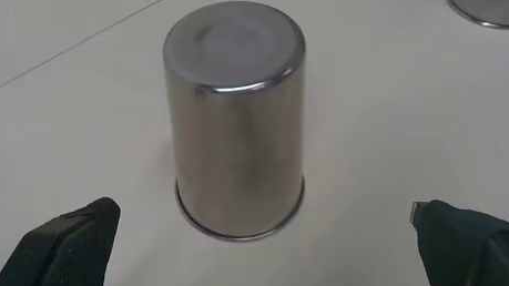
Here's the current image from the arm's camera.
Q: Judging by the image, how wide do you think the cup seen at (235,122) is in cm? Just the number.
A: 4.8
Q: I'm curious how long the cup seen at (235,122) is. Give it in cm. Just the number.
A: 9.8
